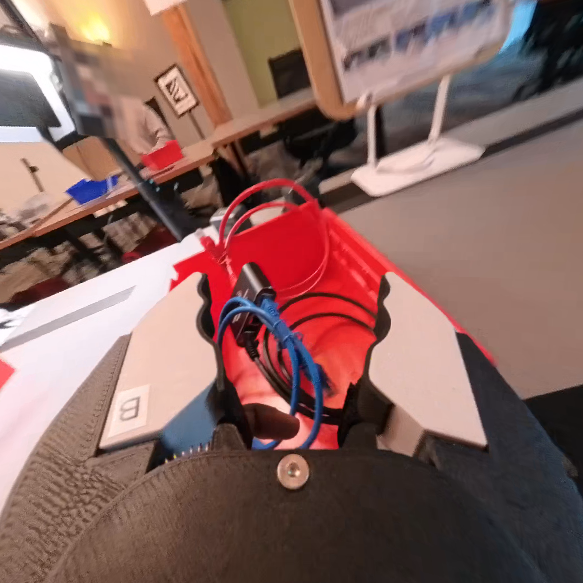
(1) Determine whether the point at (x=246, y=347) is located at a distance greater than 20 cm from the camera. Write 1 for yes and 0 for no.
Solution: 1
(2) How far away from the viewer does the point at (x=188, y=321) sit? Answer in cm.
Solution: 9.3 cm
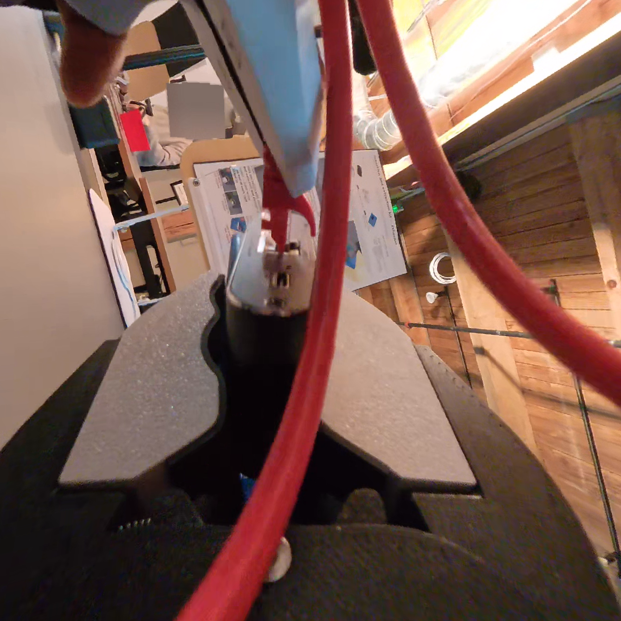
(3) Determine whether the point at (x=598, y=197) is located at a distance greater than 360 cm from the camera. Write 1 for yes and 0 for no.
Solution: 0
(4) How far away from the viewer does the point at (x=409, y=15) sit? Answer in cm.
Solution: 331.2 cm
